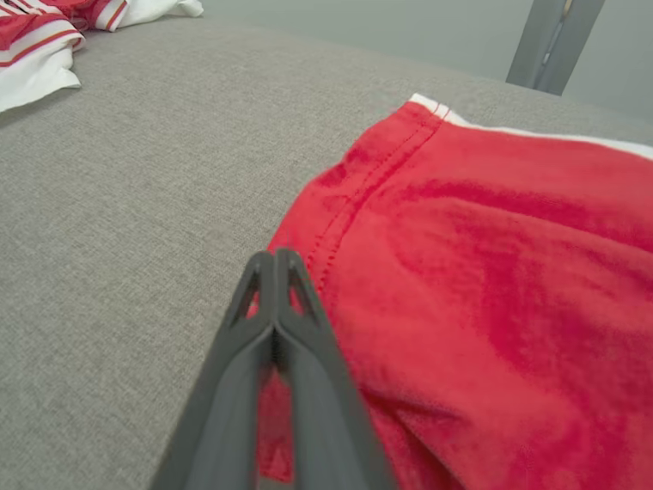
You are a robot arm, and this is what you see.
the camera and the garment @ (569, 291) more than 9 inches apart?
no
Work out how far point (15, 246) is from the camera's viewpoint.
6.9 inches
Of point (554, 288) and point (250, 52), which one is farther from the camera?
point (250, 52)
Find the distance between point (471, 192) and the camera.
5.5 inches
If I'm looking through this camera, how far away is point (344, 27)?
26.7 inches
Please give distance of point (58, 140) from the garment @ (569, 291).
10.2 inches
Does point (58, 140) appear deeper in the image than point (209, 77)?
no
